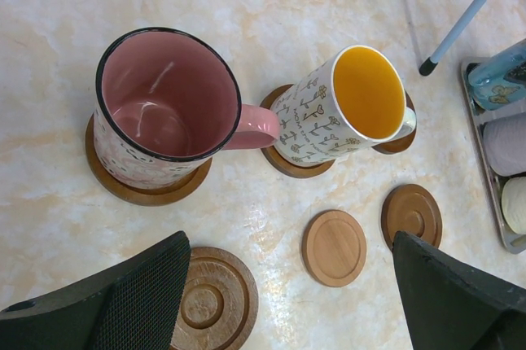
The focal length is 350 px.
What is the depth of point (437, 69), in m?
0.569
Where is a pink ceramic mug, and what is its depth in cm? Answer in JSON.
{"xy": [173, 115], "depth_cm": 32.4}
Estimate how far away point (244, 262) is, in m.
0.359
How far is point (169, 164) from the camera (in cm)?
21.8
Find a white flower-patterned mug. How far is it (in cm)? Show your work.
Pixel: (319, 120)
Edges: (321, 66), (353, 151)
Apparent span = √((353 − 321)² + (151 − 66)²) = 91 px
Actual span ≈ 7.9 cm
Distance from the camera = focal length × actual span / apparent span = 350 × 7.9 / 91 = 30.4 cm
